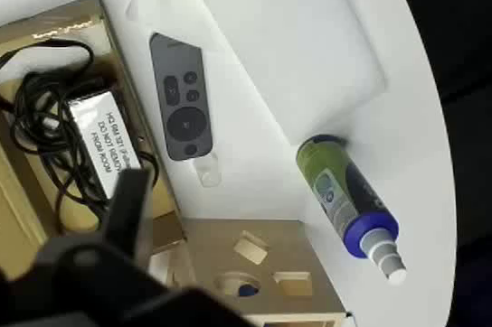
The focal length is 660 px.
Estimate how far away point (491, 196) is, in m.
1.75
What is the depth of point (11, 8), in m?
0.56
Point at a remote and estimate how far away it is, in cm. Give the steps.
Location: (178, 63)
Endpoints: (159, 98), (205, 91)
Apparent size = √((205 − 159)² + (98 − 91)²) = 47 px
True size ≈ 4.5 cm
Distance = focal length × true size / apparent size = 660 × 4.5 / 47 = 63.2 cm
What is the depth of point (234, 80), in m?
0.64
